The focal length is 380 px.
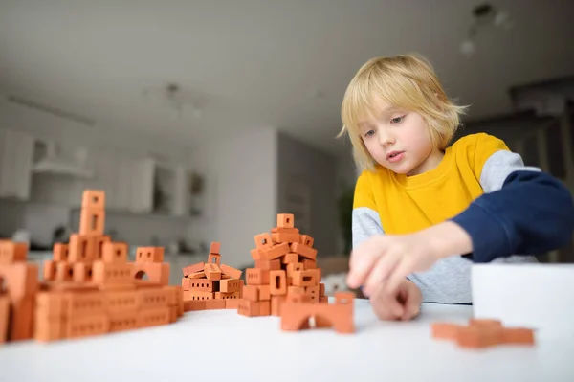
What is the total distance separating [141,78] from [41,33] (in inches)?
33.4

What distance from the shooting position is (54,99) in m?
3.77

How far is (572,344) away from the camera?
44 cm

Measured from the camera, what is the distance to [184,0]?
2.38m

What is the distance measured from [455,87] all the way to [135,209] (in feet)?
12.2

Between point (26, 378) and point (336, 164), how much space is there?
616 centimetres

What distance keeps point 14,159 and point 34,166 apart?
21cm

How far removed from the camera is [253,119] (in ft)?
15.0

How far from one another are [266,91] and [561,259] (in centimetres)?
318

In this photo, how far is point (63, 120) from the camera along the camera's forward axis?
4.13 m

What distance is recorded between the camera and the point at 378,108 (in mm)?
765

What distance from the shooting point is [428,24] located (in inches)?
106

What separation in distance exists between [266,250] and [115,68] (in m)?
3.17

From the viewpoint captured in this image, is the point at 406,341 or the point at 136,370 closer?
the point at 136,370

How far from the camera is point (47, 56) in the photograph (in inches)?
119

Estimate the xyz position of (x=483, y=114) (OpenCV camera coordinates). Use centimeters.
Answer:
(229, -89, 441)

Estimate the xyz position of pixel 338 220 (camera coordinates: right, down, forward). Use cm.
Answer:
(81, 47, 602)

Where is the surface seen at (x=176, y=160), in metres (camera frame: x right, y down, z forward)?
(-1.60, -0.44, 5.48)

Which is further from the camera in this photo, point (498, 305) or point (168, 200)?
point (168, 200)

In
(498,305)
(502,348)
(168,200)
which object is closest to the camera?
(502,348)

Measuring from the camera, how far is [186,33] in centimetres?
274

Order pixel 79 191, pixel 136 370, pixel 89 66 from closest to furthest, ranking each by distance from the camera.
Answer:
1. pixel 136 370
2. pixel 89 66
3. pixel 79 191

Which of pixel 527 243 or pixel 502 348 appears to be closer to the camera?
pixel 502 348
